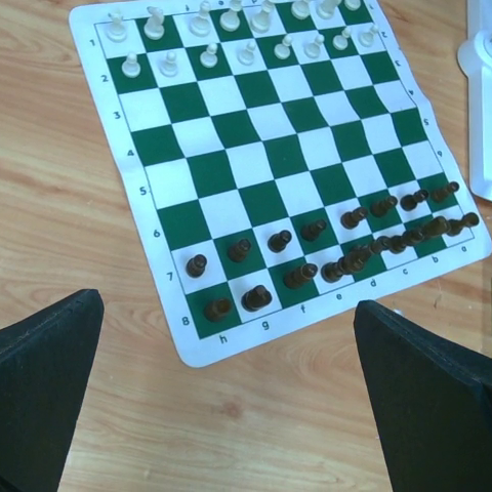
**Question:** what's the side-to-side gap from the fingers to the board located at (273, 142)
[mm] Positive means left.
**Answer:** -37

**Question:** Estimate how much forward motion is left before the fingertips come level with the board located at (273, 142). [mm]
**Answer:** 255

